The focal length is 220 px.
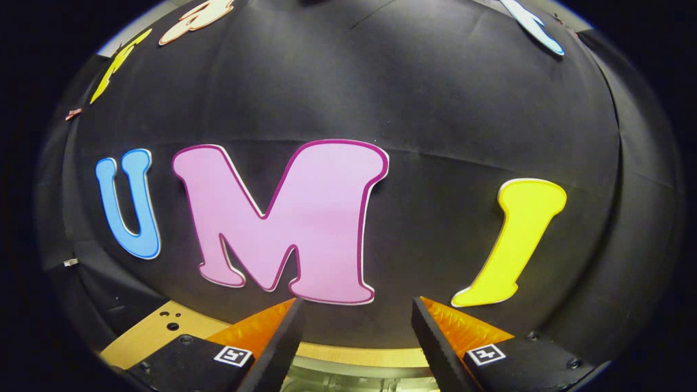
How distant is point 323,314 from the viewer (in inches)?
14.08

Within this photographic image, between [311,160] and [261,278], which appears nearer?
[311,160]

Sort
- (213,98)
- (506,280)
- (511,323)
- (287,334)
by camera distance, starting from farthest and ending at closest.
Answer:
(511,323)
(506,280)
(213,98)
(287,334)

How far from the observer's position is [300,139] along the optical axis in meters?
0.261

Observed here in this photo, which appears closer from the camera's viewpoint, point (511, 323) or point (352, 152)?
point (352, 152)

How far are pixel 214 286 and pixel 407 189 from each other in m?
0.435

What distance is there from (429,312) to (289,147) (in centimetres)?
24.9

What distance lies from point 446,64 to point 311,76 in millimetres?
179

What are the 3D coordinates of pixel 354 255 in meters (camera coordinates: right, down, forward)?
(0.008, 0.095, 0.298)

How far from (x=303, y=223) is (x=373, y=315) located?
0.238 m

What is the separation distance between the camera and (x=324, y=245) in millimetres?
296

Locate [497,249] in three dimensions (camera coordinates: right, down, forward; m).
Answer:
(0.230, 0.091, 0.272)

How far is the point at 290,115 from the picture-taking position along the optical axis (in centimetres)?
25.4

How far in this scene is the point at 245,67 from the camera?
239 millimetres

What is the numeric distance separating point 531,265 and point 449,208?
0.234 metres

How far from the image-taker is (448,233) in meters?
0.277

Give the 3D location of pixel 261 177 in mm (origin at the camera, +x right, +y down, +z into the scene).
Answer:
(-117, -30, 277)

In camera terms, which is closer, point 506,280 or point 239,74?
point 239,74

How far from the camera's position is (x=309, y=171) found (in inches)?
10.56

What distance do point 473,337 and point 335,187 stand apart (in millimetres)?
232

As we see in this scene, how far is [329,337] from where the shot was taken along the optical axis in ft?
1.290

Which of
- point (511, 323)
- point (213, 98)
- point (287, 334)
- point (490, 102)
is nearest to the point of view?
point (287, 334)

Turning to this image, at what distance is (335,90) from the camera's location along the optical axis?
243mm
